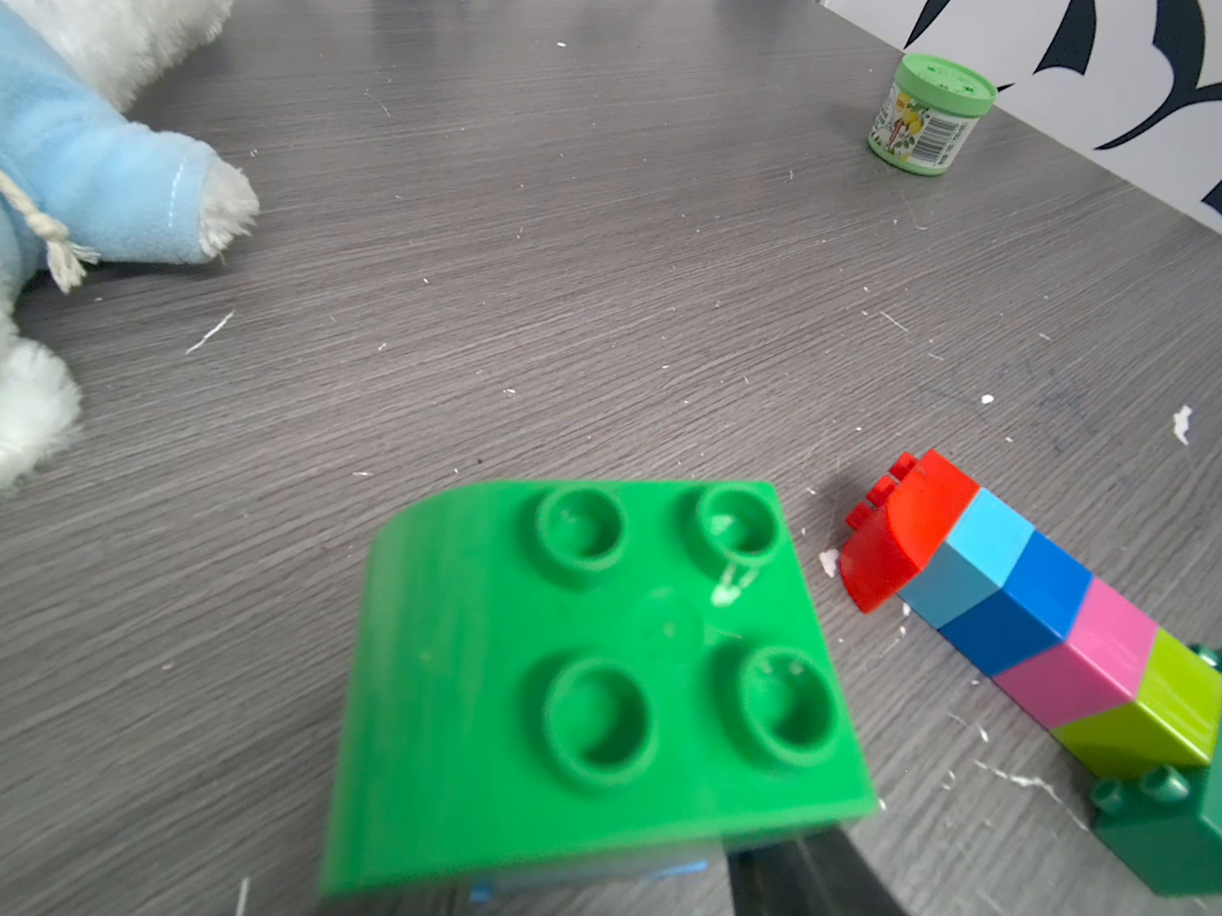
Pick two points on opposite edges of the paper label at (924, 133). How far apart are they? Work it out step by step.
True size ~ 5.9 cm
Endpoints: (879, 114), (959, 148)
Size in pixels = sqrt((959 - 879)**2 + (148 - 114)**2) = 87 px
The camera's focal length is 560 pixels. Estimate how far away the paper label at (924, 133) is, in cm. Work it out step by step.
Distance from the camera = focal length * true size / size in pixels = 560 * 5.9 / 87 = 38.0 cm
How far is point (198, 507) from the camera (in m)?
0.17
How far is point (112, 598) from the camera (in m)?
0.15
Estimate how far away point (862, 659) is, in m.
0.18
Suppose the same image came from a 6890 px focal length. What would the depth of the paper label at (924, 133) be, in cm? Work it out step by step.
Distance from the camera = focal length * true size / size in pixels = 6890 * 5.9 / 87 = 467.3 cm
